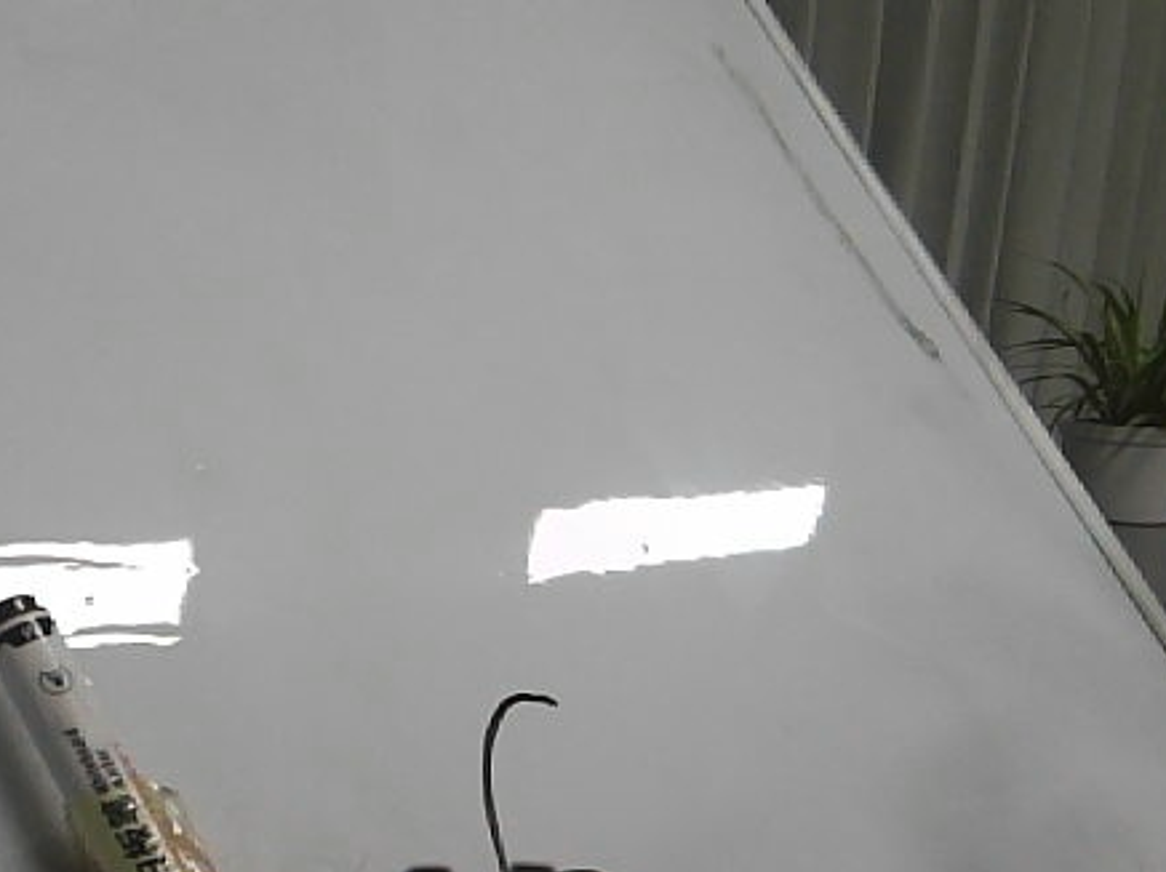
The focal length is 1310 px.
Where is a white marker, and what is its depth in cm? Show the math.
Location: (148, 860)
Edge pixels: (95, 866), (186, 826)
Size in pixels = √((186 - 95)² + (866 - 826)²) = 99 px
Real size ≈ 2.1 cm
Distance = focal length × real size / size in pixels = 1310 × 2.1 / 99 = 27.8 cm
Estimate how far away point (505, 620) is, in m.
0.402
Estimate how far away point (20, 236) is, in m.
0.372
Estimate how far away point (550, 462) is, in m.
0.453
